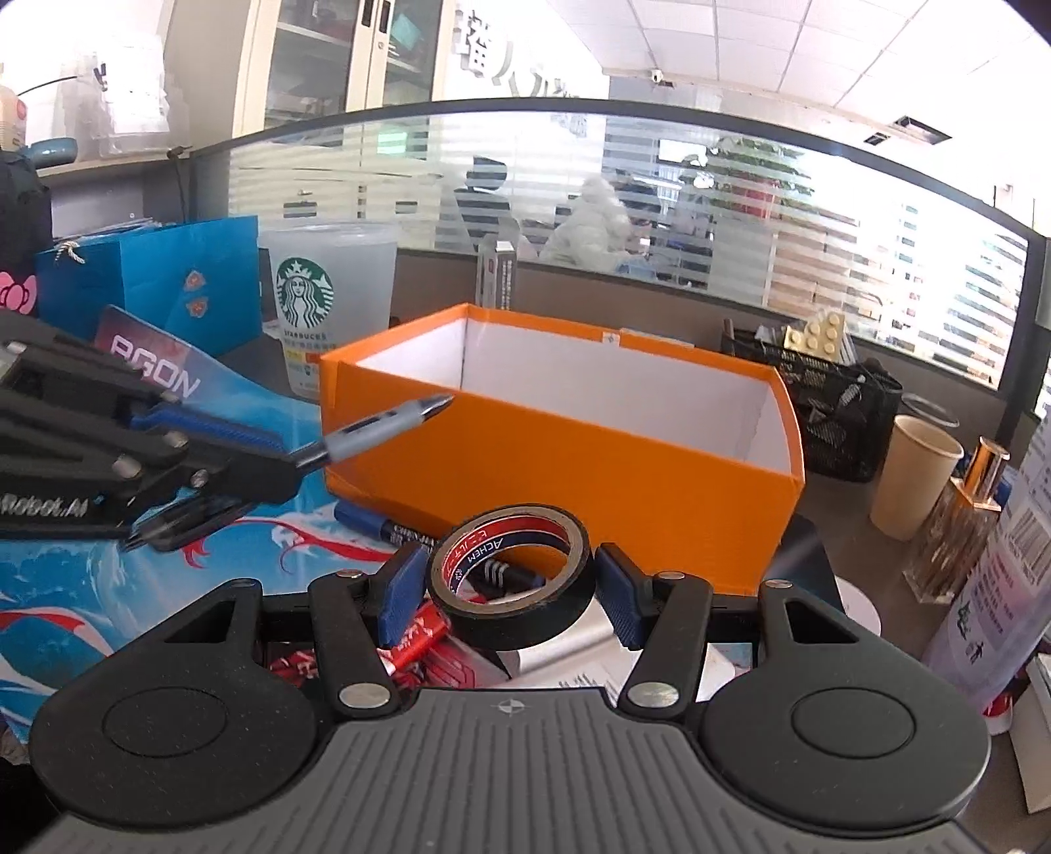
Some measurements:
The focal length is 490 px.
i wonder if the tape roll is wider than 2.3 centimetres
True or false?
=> true
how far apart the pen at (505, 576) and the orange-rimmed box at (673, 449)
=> Around 11.6 centimetres, point to point.
